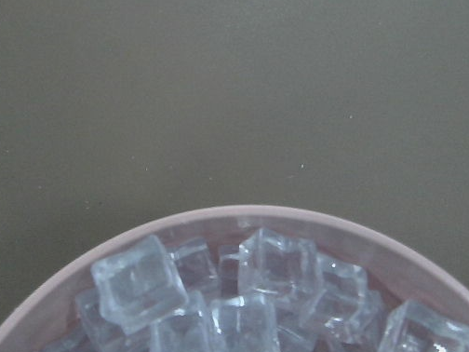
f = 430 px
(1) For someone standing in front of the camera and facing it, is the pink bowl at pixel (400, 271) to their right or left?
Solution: Left
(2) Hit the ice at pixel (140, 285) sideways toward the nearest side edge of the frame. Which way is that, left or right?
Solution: Left
